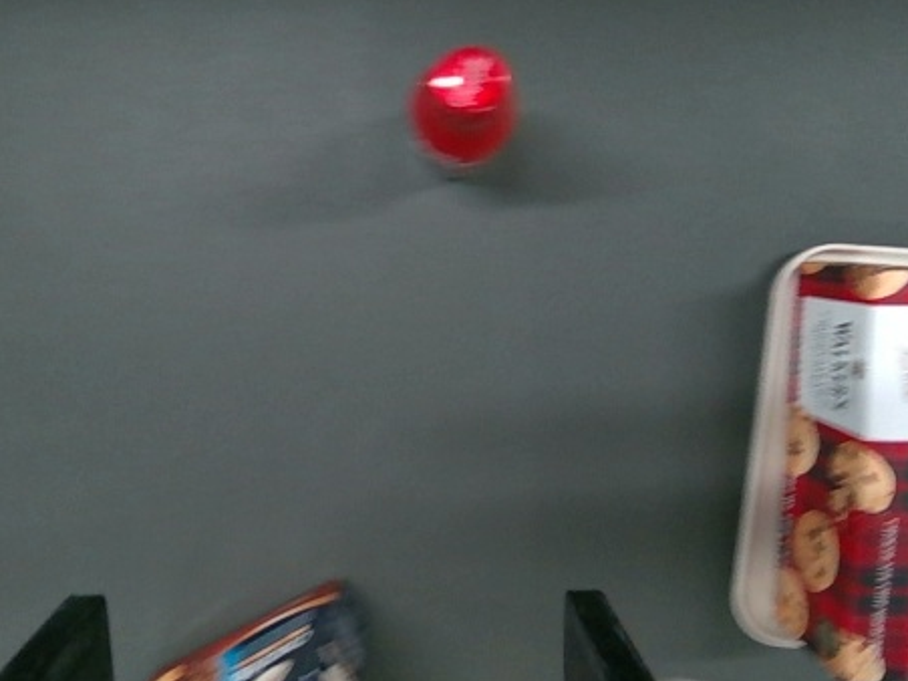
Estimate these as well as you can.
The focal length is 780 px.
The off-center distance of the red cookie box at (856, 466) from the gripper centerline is 26.5 centimeters to the right.
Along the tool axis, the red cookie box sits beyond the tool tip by 24.6 centimeters.
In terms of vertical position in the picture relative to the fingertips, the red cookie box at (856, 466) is further up.
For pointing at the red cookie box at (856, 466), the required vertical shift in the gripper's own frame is down.
